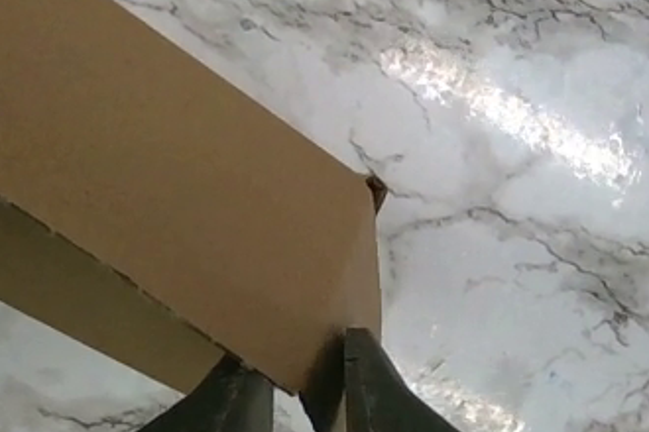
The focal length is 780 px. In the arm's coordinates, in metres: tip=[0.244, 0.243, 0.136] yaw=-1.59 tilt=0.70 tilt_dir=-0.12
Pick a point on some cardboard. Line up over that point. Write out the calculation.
Cardboard: pixel (8, 124)
Spot straight below the gripper: (308, 347)
Offset right in the picture ≈ -0.048 m
Offset up in the picture ≈ 0.043 m
Picture right, in the arm's axes = (cos(yaw), sin(yaw)) = (cos(-1.59), sin(-1.59)) = (-0.019, -1.000)
Picture up, in the arm's axes = (-sin(yaw), cos(yaw)) = (1.000, -0.019)
Move = offset right × picture right + offset up × picture up = -0.048 × (-0.019, -1.000) + 0.043 × (1.000, -0.019) = (0.044, 0.047) m
Target = tip + move = (0.244, 0.243) + (0.044, 0.047) = (0.288, 0.290) m
Length of the move = √(0.044² + 0.047²) = 0.064 m
Lined up before the move (within 0.02 m)? 0.064 ≥ 0.02, so no
